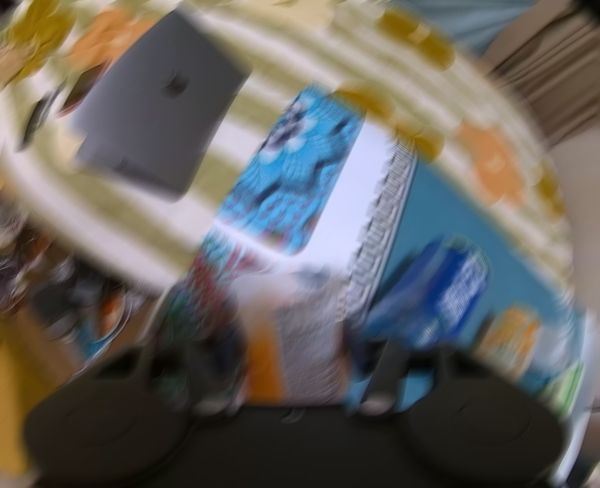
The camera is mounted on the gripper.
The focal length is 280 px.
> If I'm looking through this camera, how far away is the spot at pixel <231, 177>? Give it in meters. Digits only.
0.404
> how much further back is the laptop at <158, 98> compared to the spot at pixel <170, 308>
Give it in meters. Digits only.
0.162
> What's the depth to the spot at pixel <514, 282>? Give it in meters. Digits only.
0.263
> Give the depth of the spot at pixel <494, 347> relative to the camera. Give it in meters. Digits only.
0.192
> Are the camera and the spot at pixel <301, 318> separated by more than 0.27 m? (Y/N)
N.
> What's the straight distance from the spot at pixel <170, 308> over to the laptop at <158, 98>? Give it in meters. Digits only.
0.331
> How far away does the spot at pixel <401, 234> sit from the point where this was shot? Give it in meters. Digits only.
0.224
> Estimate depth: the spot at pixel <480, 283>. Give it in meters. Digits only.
0.163
